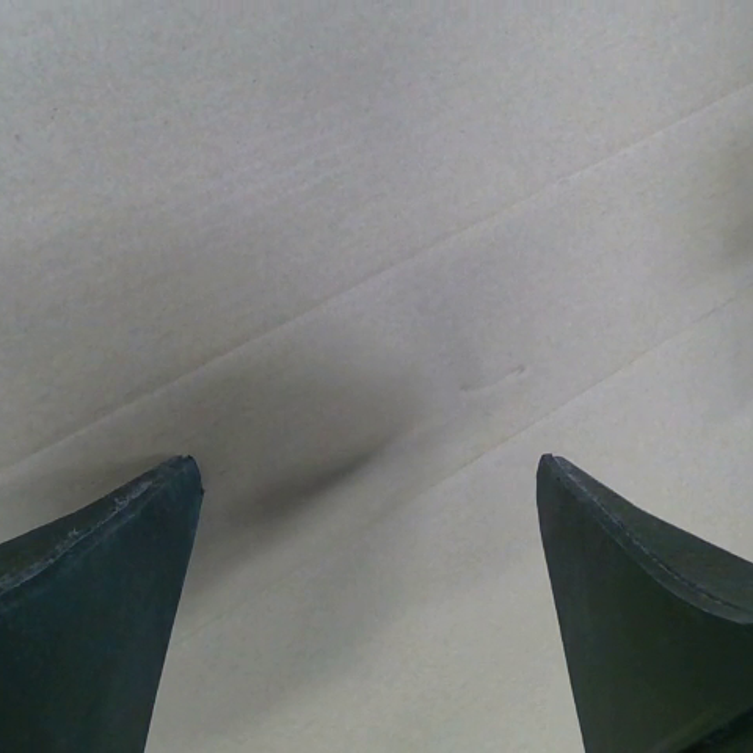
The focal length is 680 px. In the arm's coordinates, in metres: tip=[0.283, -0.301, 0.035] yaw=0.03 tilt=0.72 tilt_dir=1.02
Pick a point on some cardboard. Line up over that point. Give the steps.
Cardboard: pixel (366, 250)
Spot straight below the gripper: (333, 441)
Offset right in the picture ≈ 0.008 m
Offset up in the picture ≈ 0.045 m
Picture right, in the arm's axes = (cos(yaw), sin(yaw)) = (cos(0.03), sin(0.03)) = (1.000, 0.030)
Picture up, in the arm's axes = (-sin(yaw), cos(yaw)) = (-0.030, 1.000)
Move = offset right × picture right + offset up × picture up = 0.008 × (1.000, 0.030) + 0.045 × (-0.030, 1.000) = (0.007, 0.045) m
Target = tip + move = (0.283, -0.301) + (0.007, 0.045) = (0.290, -0.256) m
Length of the move = √(0.007² + 0.045²) = 0.046 m
Already lined up (within 0.02 m)? 0.046 ≥ 0.02, so no
